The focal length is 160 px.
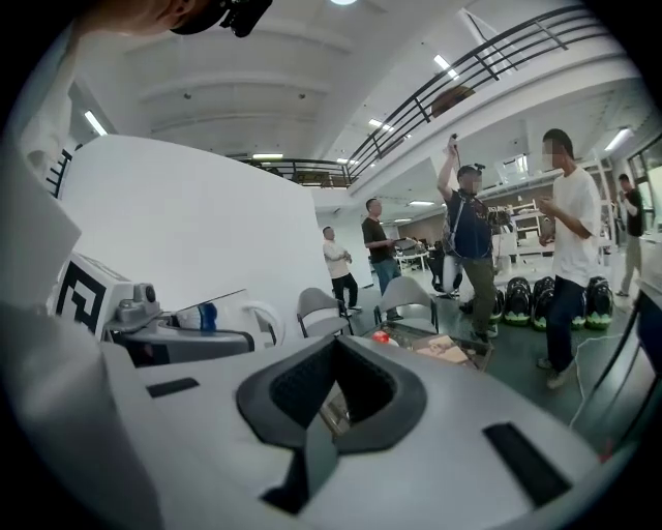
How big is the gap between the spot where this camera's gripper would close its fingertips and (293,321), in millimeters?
1738

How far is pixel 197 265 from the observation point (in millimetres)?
1255

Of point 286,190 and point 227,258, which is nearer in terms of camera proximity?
point 227,258

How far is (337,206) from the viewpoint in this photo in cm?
368.9

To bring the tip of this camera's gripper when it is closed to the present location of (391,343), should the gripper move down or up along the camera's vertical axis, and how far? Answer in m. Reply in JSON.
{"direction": "down", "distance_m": 0.325}

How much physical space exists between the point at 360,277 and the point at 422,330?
15.180ft

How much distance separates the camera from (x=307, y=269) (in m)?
1.808

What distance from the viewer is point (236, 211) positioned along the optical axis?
146.8 centimetres

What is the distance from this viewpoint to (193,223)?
4.098ft

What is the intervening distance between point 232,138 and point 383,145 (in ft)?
16.415

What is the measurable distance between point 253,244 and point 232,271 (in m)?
0.357

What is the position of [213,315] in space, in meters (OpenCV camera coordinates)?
(-0.093, 0.041, 0.101)

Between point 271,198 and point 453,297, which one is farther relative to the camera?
point 453,297

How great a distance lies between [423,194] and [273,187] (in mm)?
4462

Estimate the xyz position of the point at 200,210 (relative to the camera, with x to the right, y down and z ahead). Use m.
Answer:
(-1.368, -0.540, 1.280)

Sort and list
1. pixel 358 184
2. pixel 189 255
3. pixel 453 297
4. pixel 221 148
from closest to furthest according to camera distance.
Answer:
1. pixel 189 255
2. pixel 453 297
3. pixel 358 184
4. pixel 221 148

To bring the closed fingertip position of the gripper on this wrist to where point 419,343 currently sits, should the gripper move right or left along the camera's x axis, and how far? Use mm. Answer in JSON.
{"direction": "right", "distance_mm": 358}

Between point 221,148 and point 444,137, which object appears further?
point 221,148

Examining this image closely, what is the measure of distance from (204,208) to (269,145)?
5.424 m

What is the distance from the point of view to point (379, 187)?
2.939m

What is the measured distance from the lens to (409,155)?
212.7 centimetres

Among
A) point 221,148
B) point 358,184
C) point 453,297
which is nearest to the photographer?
point 453,297

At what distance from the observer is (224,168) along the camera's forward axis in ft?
4.630

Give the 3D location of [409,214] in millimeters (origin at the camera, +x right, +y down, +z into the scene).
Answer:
(3109, -1969, 5863)

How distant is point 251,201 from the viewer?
1.552 meters

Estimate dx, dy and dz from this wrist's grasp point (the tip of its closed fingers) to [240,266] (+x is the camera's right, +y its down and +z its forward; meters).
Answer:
(-0.941, -0.016, 1.360)

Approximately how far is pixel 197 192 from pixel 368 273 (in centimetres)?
513.5
